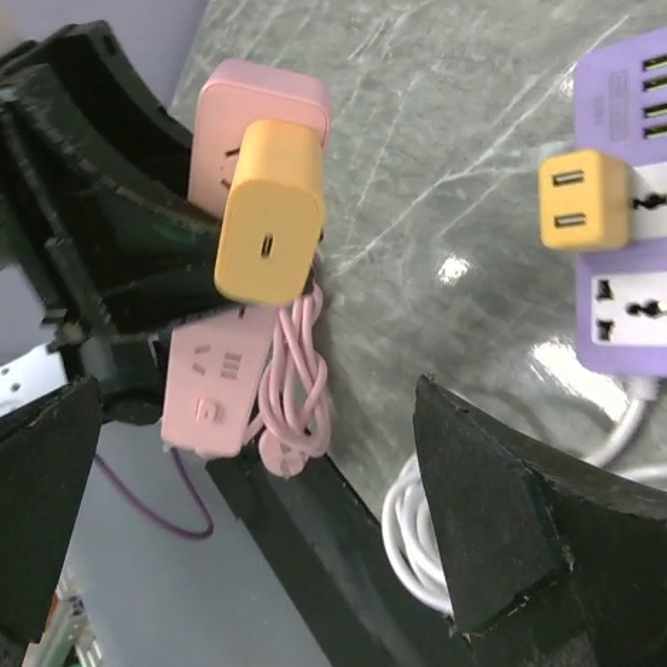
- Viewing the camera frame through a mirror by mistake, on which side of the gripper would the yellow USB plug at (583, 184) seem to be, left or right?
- Left.
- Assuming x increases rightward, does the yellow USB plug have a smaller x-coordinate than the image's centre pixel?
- No.
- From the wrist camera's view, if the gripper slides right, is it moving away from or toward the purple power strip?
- Toward.
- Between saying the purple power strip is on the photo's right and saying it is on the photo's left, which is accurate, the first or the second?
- The first.
